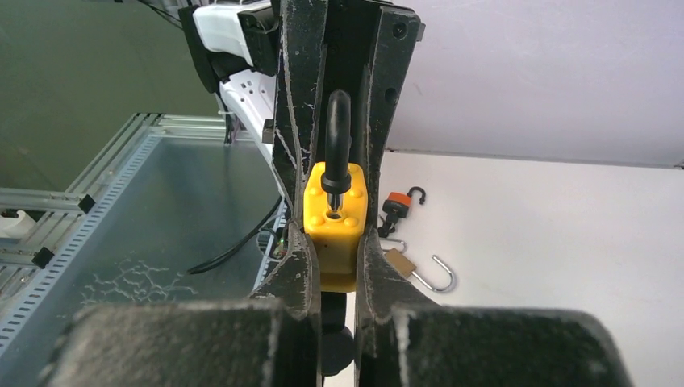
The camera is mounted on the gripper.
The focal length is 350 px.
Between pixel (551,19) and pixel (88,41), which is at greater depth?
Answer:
pixel (88,41)
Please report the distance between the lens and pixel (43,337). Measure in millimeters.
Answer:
506
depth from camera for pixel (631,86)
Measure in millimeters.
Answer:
647
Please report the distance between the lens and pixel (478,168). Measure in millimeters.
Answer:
718
